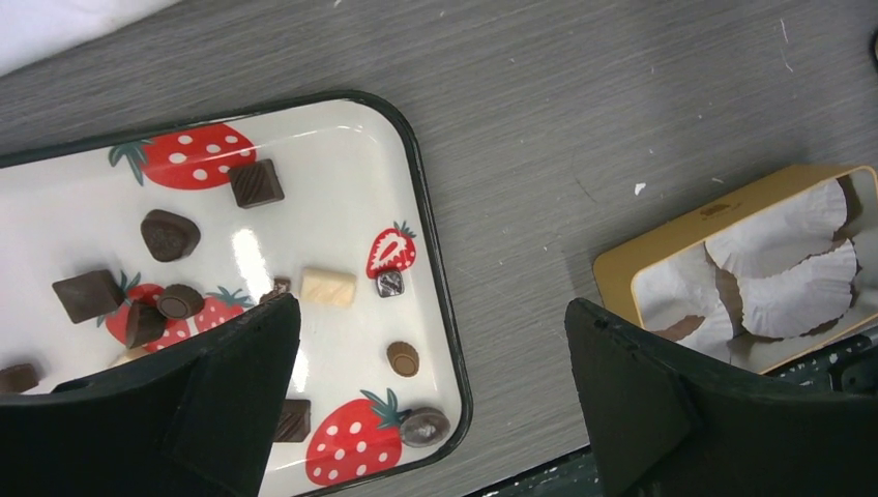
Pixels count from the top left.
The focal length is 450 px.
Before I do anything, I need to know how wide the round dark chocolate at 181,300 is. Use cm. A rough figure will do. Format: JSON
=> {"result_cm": 2}
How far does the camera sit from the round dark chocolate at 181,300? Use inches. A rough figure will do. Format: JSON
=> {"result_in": 11}
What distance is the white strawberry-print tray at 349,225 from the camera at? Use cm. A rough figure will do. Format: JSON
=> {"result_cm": 30}
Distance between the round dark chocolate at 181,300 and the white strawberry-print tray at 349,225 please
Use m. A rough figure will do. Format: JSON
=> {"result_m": 0.11}
